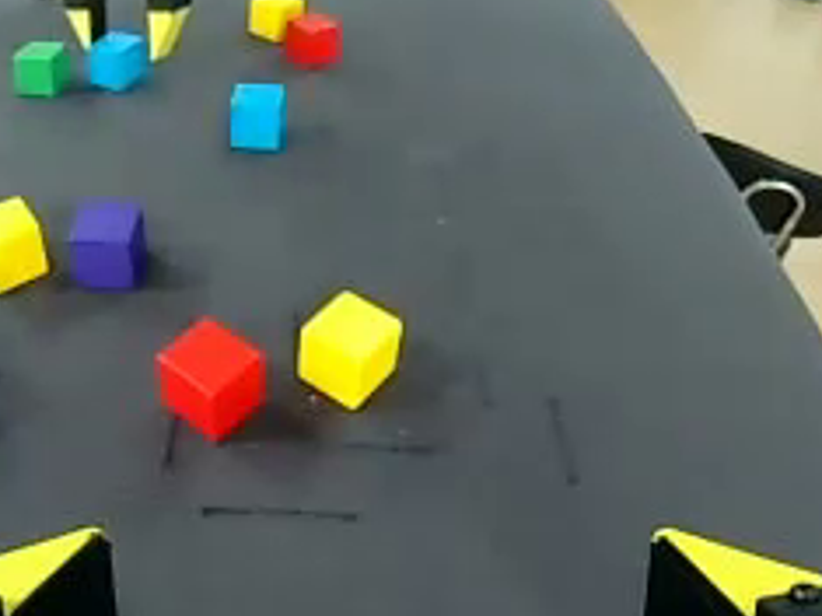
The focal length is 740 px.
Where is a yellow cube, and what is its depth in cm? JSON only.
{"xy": [351, 344], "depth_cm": 29.2}
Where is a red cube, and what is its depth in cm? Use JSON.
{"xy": [211, 369], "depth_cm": 27.1}
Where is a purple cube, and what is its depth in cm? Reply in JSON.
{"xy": [110, 229], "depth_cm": 32.2}
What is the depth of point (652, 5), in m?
3.203
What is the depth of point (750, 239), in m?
0.440
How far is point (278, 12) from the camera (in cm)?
54.5
